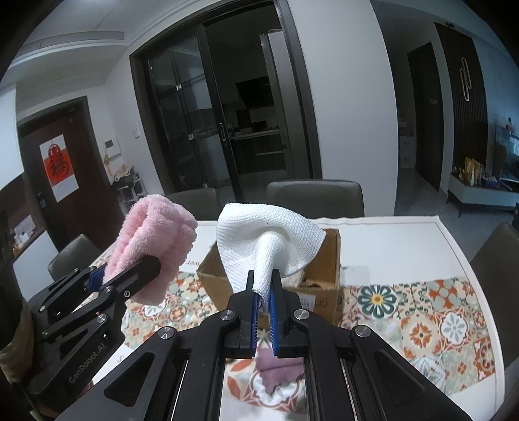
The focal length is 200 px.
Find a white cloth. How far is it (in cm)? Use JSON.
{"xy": [260, 239], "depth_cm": 12.9}
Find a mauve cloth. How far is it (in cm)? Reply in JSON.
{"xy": [276, 371], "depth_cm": 25.9}
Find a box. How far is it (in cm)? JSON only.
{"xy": [318, 293], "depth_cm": 24.6}
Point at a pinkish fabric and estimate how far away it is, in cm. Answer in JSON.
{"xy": [157, 227], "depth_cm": 12.5}
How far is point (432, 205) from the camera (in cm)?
171.9
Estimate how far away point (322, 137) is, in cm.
123.3
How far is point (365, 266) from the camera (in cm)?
43.9
